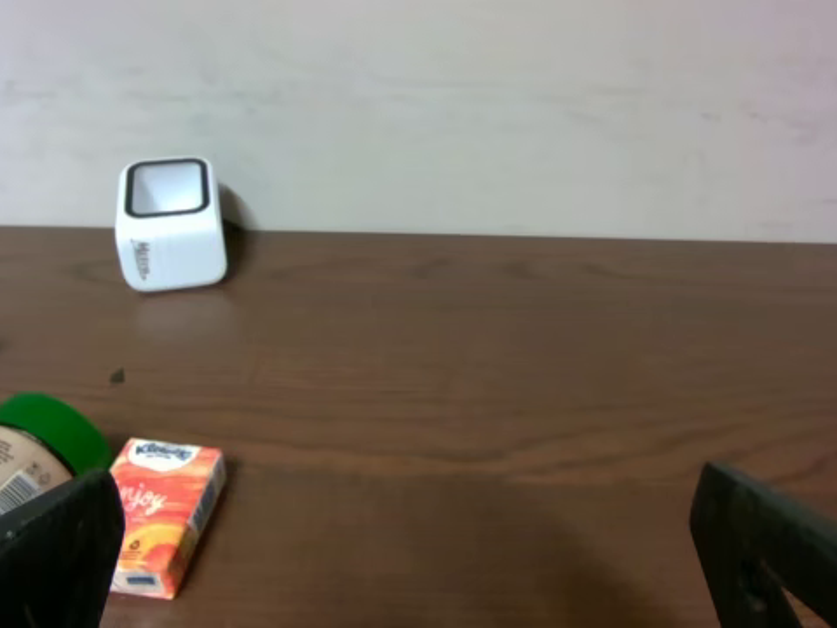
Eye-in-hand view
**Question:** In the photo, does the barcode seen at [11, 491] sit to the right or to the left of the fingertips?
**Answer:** left

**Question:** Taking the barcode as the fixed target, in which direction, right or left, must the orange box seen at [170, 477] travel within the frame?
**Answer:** left

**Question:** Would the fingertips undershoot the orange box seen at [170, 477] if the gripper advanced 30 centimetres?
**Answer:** no

